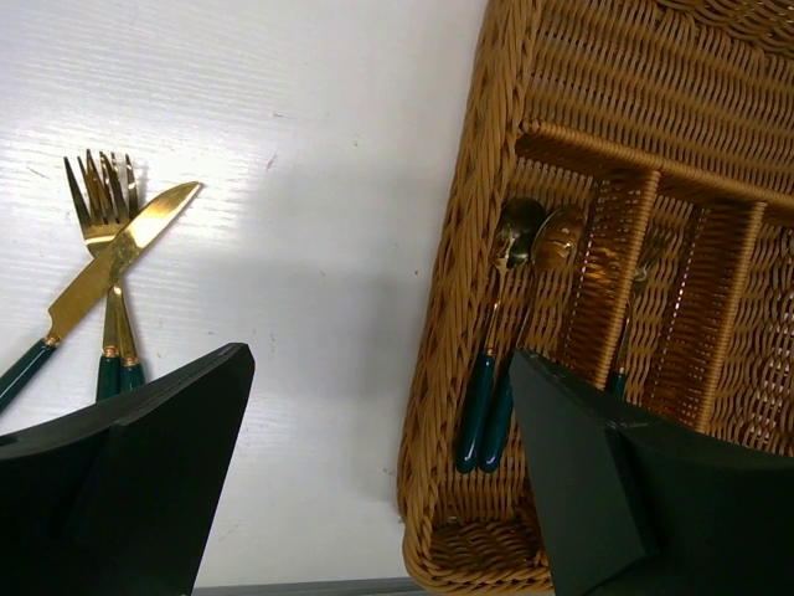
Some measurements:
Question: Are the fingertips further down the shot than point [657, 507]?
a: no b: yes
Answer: a: no

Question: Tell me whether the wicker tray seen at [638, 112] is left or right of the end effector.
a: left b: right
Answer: b: right

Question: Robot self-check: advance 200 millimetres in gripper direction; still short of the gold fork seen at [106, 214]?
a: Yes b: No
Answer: b: No

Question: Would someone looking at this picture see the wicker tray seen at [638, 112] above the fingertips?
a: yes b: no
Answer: a: yes

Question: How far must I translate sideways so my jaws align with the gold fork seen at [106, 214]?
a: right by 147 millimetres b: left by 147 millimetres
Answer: b: left by 147 millimetres

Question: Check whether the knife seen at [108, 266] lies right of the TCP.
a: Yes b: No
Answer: b: No

